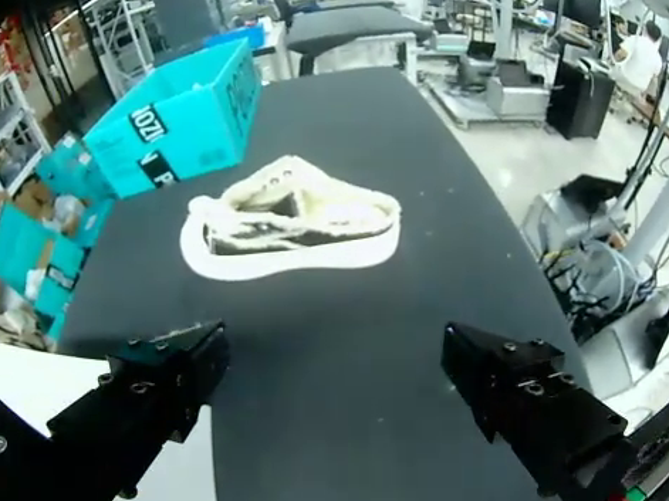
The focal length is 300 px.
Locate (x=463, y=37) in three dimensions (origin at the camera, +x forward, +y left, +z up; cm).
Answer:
(233.0, -136.2, 217.9)

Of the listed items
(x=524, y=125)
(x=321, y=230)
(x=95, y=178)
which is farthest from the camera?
(x=524, y=125)

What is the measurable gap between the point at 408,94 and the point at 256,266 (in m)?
0.519

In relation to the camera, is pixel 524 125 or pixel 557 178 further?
pixel 524 125

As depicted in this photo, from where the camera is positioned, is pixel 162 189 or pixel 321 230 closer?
pixel 321 230

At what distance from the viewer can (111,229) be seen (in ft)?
1.458

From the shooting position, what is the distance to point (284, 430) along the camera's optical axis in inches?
9.27

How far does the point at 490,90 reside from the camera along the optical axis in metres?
1.631

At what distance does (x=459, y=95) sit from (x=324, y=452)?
2.299 metres

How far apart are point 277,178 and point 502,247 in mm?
273

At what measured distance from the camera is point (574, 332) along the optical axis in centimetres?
76.7

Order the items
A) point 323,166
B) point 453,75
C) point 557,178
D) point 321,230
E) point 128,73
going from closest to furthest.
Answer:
point 321,230 → point 323,166 → point 557,178 → point 453,75 → point 128,73

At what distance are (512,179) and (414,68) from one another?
78.6 centimetres

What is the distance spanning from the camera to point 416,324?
284 millimetres

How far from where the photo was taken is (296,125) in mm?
555

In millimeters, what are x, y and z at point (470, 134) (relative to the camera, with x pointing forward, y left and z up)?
(1672, -874, 726)

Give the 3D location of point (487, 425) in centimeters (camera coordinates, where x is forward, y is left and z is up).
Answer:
(6.9, -4.4, -5.2)

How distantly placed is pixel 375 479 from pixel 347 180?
375 mm

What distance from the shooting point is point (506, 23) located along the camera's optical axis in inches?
53.67

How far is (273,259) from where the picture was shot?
33.0cm

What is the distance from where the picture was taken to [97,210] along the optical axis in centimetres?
141.0

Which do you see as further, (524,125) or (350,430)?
(524,125)

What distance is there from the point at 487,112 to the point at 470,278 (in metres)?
1.895
